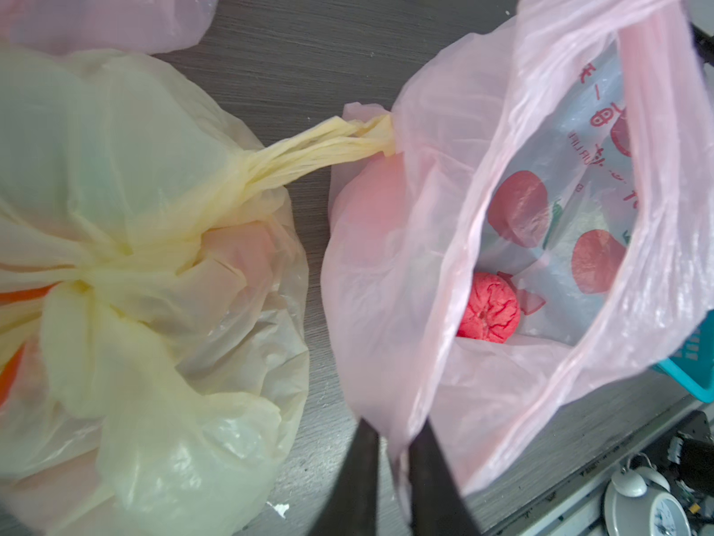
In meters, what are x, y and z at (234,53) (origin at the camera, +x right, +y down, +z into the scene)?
(-0.111, -0.185, 0.283)

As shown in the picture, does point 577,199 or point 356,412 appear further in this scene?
point 577,199

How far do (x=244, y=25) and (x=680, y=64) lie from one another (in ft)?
1.083

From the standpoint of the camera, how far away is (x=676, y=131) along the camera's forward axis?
9.5 cm

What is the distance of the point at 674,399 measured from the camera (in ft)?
1.421

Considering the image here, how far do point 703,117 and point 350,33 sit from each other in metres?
0.331

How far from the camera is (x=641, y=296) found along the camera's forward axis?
101mm

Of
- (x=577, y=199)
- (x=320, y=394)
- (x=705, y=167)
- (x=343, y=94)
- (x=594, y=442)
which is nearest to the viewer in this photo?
(x=705, y=167)

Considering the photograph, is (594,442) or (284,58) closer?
(284,58)

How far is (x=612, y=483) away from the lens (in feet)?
1.158

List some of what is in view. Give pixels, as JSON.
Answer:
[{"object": "pink plastic bag", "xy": [370, 278]}]

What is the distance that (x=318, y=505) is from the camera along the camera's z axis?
253 mm

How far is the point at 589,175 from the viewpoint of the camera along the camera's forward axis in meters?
0.199

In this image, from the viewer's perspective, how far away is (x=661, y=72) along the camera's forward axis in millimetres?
88

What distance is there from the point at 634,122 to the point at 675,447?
56.1 cm

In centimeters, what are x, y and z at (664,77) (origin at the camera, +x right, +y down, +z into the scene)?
(10.3, -5.9, 8.8)

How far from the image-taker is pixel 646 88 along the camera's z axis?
0.091m

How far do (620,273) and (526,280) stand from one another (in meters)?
0.139
